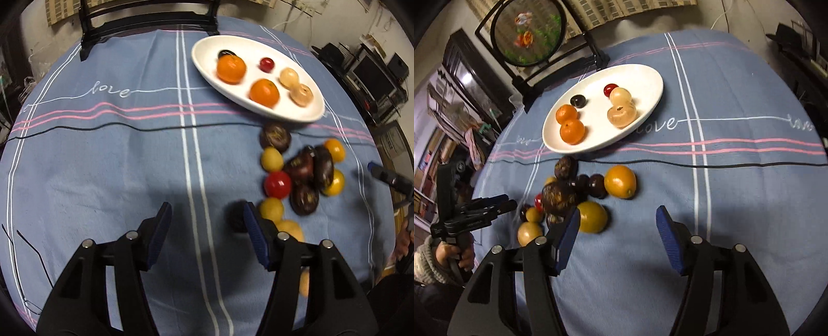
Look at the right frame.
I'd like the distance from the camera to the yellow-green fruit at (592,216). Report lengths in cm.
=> 16.6
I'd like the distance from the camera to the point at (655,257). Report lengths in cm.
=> 14.1
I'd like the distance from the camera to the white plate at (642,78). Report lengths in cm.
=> 28.2
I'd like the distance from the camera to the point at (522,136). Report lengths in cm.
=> 41.6
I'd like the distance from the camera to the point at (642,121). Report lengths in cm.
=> 20.7
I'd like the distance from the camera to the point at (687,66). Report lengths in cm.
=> 25.7
